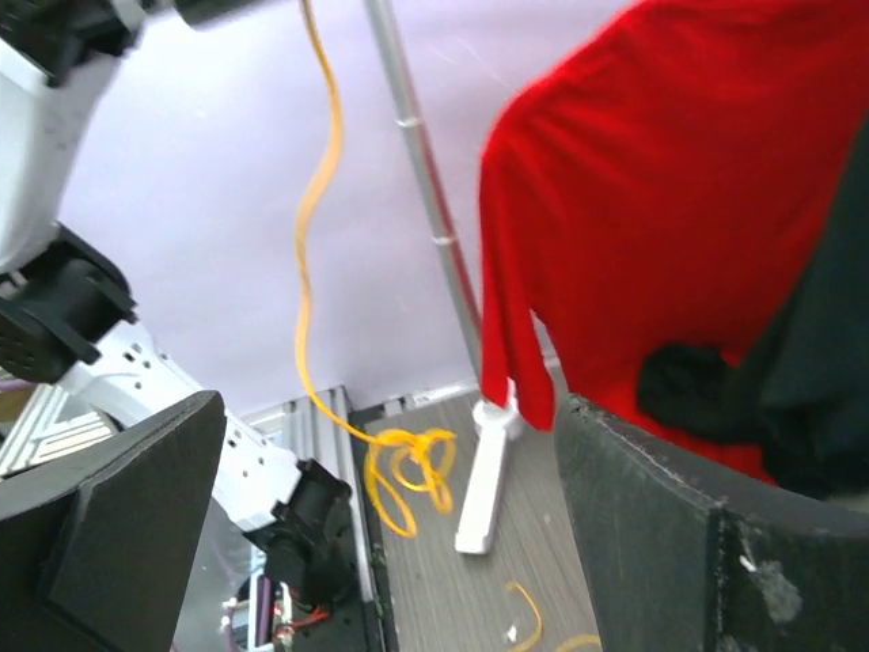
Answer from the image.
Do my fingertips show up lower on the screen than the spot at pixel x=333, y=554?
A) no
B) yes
A)
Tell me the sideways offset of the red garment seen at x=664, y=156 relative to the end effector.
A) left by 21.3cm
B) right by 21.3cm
B)
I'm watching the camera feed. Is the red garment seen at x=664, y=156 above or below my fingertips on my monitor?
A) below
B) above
B)
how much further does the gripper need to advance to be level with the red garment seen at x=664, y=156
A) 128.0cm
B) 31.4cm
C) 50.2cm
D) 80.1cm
B)
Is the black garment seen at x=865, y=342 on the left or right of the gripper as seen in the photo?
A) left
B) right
B)
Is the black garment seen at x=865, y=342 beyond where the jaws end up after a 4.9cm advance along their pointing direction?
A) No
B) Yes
B)
